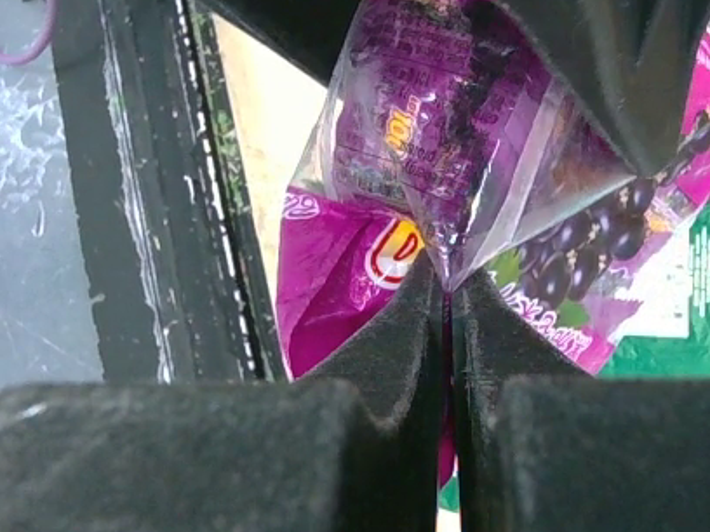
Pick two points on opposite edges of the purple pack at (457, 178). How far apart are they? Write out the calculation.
True span ~ 10.5 cm
Edge pixels: (306, 151), (687, 219)
Apparent span = sqrt((687 - 306)**2 + (219 - 151)**2) = 387 px
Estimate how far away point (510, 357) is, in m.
0.09
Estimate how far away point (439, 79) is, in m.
0.14
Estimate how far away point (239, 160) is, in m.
0.47
